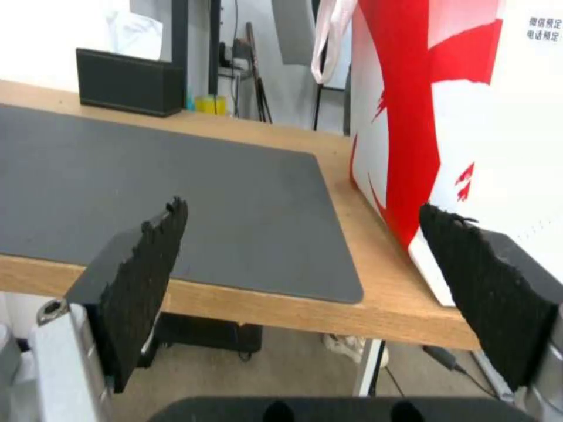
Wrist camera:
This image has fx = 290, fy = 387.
Q1. is pixel <443, 38> more distant from the lens than pixel <215, 34>
(Y/N)
A1. N

Q2. Can you measure pixel <406, 231> to pixel <215, 34>?
A2. 1398 mm

Q3. How far do you reckon pixel <12, 119> is from pixel <528, 212>?
A3. 740 mm

Q4. Tell me the distance from the camera to pixel <528, 212>.
A4. 210 mm

Q5. Estimate the camera's range to pixel <12, 119>.
A5. 502 mm

Q6. Distance between pixel <158, 383> and pixel <208, 17> please
A6. 1246 mm

Q7. 2000 mm: is pixel <208, 17> farther than that from the camera? (Y/N)
A7. N

